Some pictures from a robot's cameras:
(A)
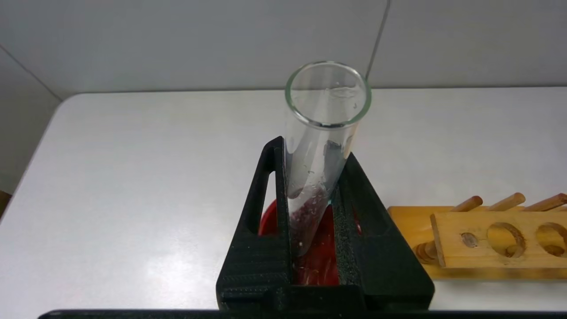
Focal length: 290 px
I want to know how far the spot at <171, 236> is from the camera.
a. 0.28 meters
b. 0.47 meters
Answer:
a
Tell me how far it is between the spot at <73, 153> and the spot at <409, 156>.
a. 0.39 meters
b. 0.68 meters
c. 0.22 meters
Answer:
a
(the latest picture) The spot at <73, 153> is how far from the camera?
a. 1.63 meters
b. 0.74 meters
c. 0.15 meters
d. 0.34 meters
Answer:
d
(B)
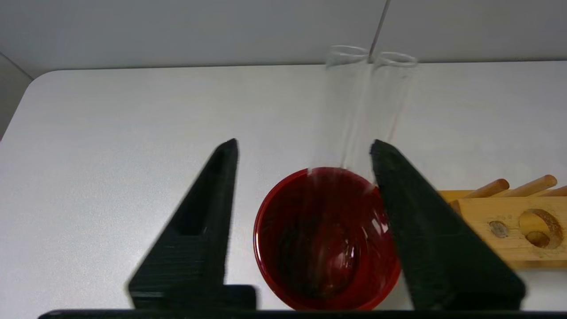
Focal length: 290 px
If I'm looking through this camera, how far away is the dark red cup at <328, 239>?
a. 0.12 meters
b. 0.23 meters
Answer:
b
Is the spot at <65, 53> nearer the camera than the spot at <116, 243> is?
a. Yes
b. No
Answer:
b
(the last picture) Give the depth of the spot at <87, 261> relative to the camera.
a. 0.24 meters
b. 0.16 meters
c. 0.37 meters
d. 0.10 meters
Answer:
a
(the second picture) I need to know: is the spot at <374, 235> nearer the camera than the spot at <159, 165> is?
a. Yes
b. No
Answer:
a
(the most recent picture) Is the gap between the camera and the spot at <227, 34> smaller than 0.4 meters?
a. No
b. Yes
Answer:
b
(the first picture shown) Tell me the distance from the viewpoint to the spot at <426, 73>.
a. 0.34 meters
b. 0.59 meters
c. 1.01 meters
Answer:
a
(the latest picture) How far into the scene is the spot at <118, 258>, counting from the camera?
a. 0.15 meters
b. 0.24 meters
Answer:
b
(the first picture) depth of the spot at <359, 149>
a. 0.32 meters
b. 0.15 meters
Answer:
a
